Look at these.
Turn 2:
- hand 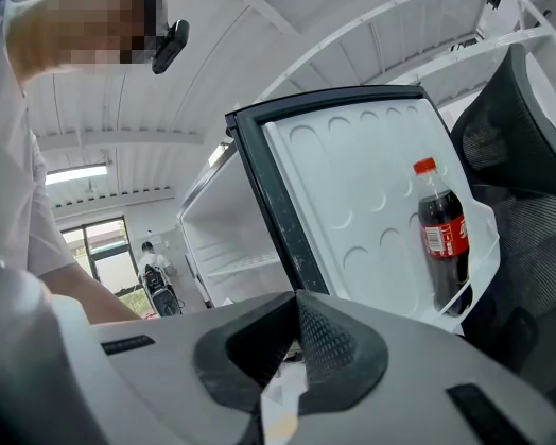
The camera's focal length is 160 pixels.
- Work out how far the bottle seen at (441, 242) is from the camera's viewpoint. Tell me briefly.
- It's roughly 141mm from the lens.
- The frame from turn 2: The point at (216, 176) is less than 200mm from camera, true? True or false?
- false
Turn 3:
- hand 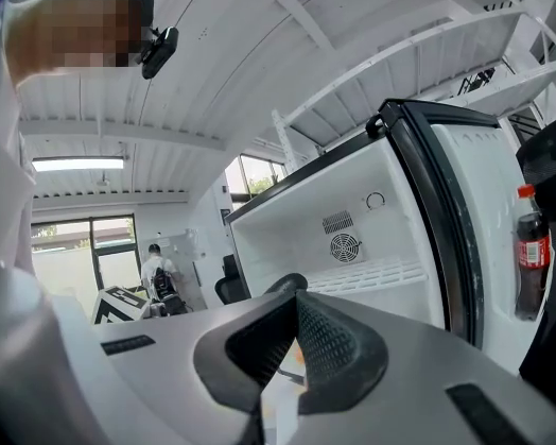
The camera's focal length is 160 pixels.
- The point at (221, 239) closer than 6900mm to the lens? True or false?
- true
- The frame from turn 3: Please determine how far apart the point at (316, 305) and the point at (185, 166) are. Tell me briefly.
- ~3255mm
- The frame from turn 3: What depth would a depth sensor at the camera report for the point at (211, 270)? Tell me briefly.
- 3223mm or so.
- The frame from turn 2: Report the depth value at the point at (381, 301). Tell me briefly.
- It's about 184mm away.
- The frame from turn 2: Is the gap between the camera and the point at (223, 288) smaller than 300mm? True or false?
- false
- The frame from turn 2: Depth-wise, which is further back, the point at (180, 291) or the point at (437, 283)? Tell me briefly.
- The point at (180, 291) is more distant.
